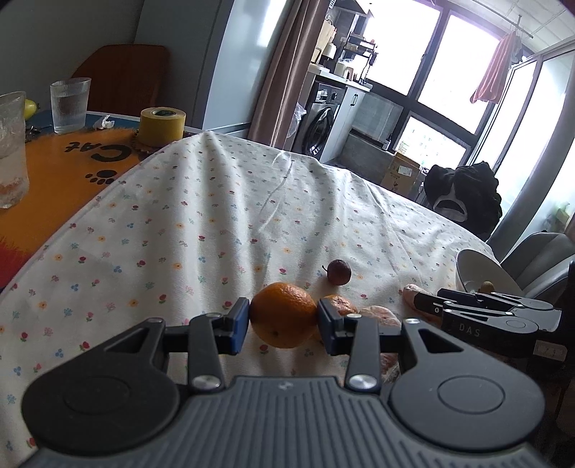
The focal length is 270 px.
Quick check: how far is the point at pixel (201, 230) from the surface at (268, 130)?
1025 mm
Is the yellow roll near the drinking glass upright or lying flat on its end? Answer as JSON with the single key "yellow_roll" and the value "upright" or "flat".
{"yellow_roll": "flat"}
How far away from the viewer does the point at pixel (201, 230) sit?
259 mm
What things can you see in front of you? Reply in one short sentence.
I can see a spotted white cloth, several round fruit-like objects, drinking glasses, a yellow roll, a black camera-like device, a front-loading washing machine, chairs and large windows.
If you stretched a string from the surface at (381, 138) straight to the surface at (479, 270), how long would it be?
2596 mm
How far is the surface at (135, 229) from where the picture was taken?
227 mm
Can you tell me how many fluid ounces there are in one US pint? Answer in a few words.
16 US fluid ounces
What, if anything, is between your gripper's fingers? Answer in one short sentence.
A round orange fruit-like object is between my gripper's black fingers.
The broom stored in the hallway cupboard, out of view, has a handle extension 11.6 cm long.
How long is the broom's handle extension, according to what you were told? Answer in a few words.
11.6 cm
